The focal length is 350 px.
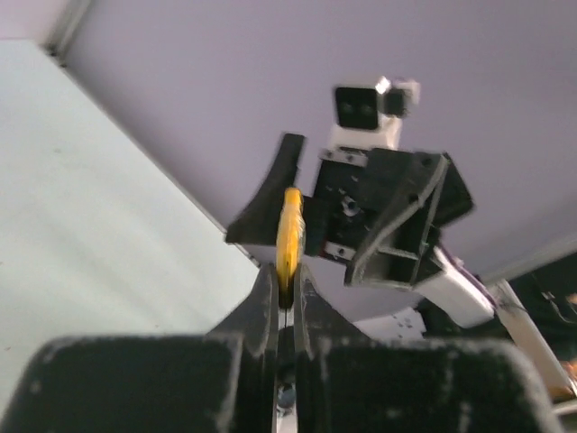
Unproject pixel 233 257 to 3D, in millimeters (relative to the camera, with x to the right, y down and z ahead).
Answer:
(-137, 89, 826)

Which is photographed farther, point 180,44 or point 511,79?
point 180,44

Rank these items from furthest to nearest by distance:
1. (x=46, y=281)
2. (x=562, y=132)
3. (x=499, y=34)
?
(x=562, y=132) → (x=499, y=34) → (x=46, y=281)

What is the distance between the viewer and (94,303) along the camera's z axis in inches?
20.95

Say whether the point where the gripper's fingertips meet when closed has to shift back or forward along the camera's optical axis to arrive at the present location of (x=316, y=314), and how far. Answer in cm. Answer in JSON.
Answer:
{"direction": "back", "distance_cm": 6.0}

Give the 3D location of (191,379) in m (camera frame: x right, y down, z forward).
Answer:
(-0.009, 0.014, 0.032)

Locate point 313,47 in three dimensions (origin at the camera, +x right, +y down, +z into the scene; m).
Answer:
(0.042, -0.336, 0.684)

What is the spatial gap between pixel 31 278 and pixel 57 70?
1.573ft

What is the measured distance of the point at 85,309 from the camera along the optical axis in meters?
0.517

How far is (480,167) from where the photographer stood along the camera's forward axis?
727 millimetres

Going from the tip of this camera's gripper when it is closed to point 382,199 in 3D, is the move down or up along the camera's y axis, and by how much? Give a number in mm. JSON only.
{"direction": "up", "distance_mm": 33}

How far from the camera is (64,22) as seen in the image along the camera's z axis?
2.441 feet

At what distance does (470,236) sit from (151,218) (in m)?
0.699

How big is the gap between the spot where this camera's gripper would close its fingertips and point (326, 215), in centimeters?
15.9

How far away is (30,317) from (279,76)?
0.592 m

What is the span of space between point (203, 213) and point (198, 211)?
0.012 meters

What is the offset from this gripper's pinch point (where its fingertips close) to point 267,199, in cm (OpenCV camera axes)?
(-1.8, -3.3, 13.6)

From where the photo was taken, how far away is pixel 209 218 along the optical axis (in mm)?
837

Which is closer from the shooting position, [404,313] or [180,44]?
[404,313]

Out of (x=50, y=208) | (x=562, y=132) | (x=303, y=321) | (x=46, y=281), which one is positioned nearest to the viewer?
(x=303, y=321)

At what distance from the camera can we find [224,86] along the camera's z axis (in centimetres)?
75.4

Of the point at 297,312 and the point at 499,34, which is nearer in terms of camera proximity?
the point at 297,312

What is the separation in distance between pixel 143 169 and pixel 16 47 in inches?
12.80

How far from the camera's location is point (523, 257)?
2.625 ft

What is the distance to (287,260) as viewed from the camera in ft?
0.455

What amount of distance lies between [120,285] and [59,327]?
11.2cm

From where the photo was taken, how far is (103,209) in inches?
24.90
